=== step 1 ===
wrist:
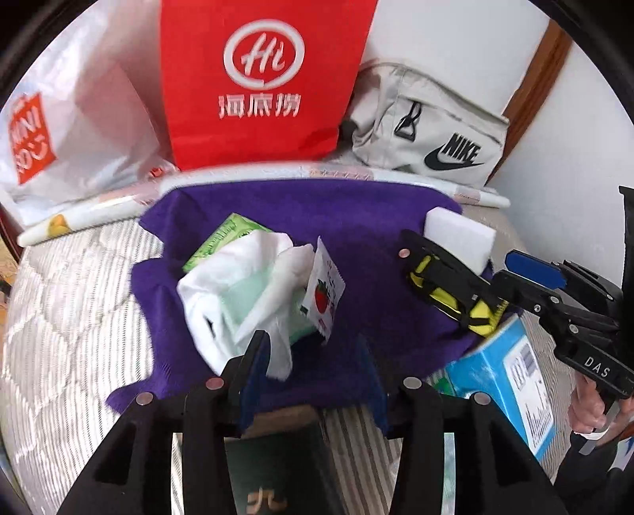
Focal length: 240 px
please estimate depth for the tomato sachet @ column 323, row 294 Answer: 16.5 cm
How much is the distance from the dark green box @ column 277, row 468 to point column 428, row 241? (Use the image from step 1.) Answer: 23.3 cm
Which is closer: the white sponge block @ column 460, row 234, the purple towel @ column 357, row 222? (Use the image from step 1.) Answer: the white sponge block
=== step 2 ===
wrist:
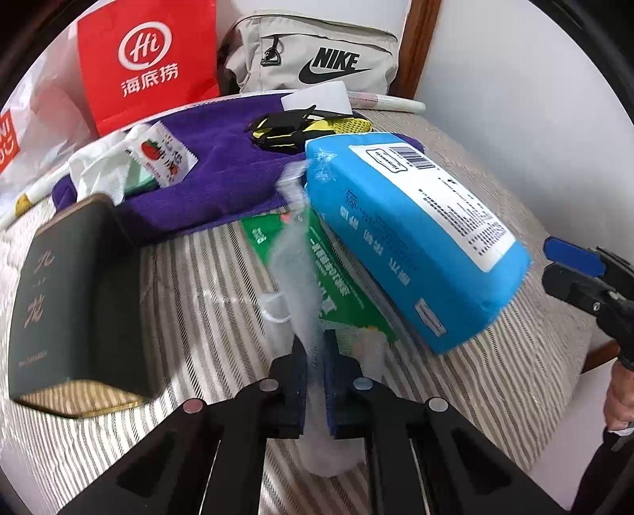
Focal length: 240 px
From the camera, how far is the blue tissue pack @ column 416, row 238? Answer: 10.8 cm
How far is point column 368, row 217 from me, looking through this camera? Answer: 13.2 cm
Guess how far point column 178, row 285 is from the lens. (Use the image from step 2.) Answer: 14.3 cm
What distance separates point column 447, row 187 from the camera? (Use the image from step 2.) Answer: 13.3 cm
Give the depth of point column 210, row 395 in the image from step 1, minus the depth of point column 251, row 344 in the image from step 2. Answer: -6.0 cm
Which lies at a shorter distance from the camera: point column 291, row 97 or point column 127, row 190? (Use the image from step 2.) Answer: point column 127, row 190
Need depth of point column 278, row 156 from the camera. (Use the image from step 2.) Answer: 20.4 cm
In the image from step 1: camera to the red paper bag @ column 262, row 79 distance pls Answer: 19.8 cm
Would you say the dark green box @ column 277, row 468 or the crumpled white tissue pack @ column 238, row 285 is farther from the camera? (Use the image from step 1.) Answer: the crumpled white tissue pack
